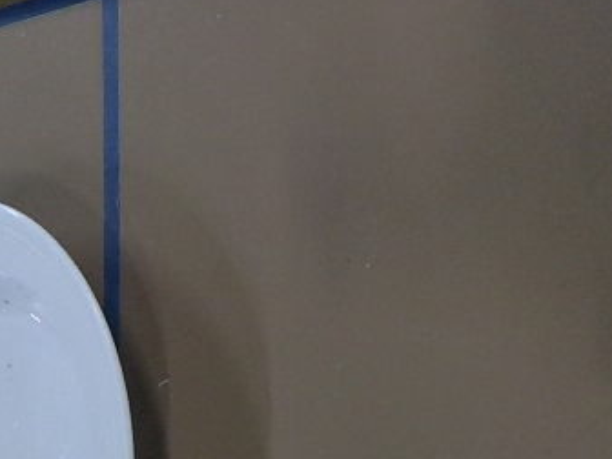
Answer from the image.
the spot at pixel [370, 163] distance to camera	309 mm
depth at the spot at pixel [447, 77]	292 mm
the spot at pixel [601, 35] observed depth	263 mm
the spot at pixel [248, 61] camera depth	340 mm
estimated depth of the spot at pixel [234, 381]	342 mm
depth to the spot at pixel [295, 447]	325 mm
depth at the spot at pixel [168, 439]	361 mm
